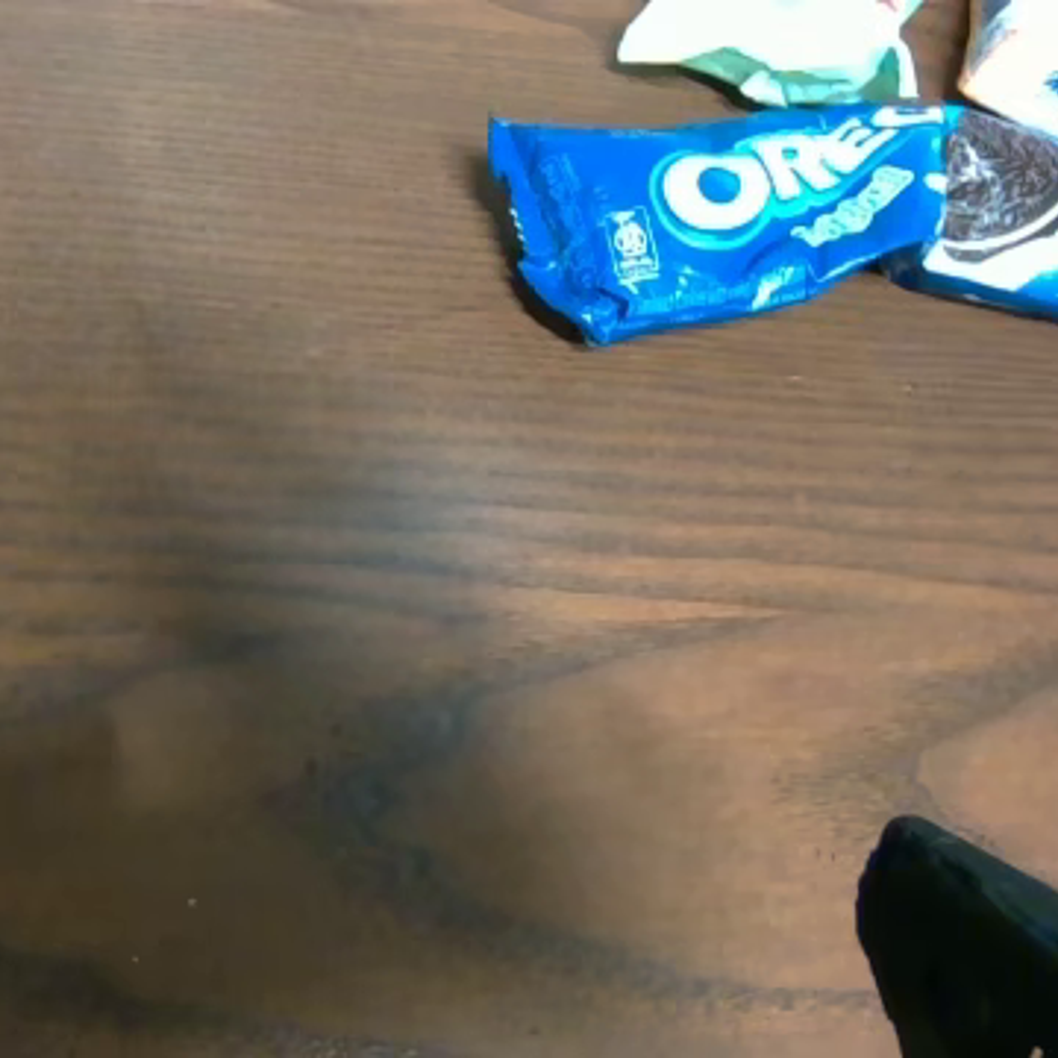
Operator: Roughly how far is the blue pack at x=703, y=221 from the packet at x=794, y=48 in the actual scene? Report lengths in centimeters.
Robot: 7.9cm.
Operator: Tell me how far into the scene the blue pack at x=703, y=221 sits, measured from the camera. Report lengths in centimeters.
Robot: 21.7cm.
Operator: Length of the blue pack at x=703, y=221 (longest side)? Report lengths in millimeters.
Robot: 102mm.
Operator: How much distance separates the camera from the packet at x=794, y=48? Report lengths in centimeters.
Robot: 25.4cm.
